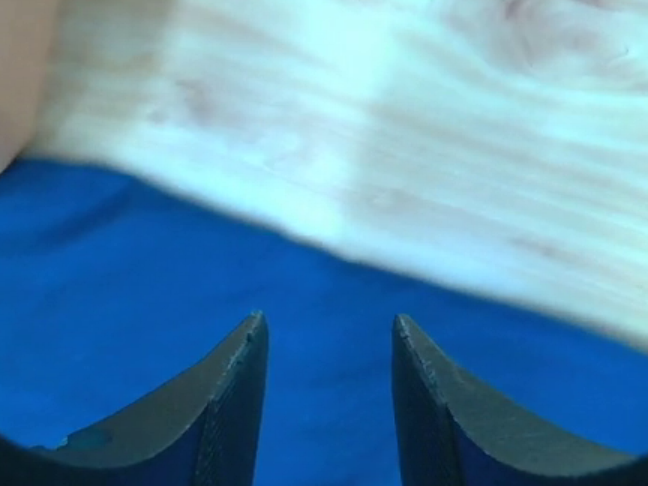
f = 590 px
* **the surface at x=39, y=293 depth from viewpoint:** 290 millimeters
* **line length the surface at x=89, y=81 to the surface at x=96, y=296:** 104 millimeters
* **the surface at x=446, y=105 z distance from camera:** 284 millimeters
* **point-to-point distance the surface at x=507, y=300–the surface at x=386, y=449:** 99 millimeters
